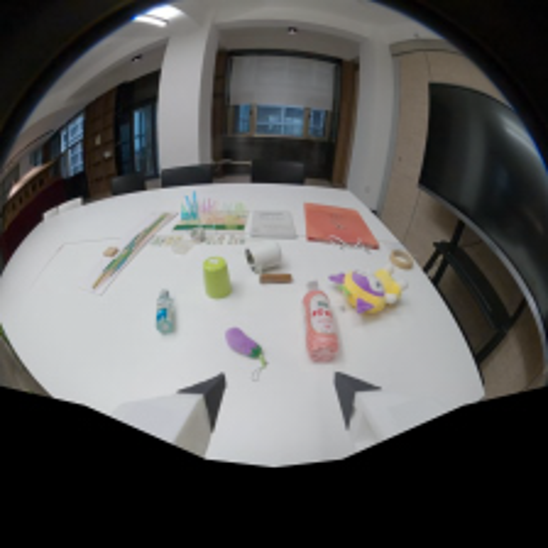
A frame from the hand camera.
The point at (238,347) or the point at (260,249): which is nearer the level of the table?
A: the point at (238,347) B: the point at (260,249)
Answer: A
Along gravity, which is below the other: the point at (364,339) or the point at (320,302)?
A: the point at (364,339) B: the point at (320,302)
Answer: A
